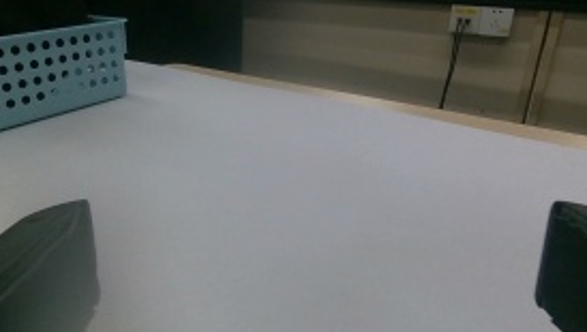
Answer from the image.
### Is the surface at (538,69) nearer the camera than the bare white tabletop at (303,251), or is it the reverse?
the bare white tabletop at (303,251)

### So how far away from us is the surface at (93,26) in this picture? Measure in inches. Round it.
19 in

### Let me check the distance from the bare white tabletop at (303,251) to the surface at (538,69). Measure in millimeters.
1379 mm

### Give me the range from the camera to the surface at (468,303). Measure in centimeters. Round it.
22 cm

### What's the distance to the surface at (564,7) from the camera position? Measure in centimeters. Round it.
131 cm

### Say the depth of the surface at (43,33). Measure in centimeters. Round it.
43 cm

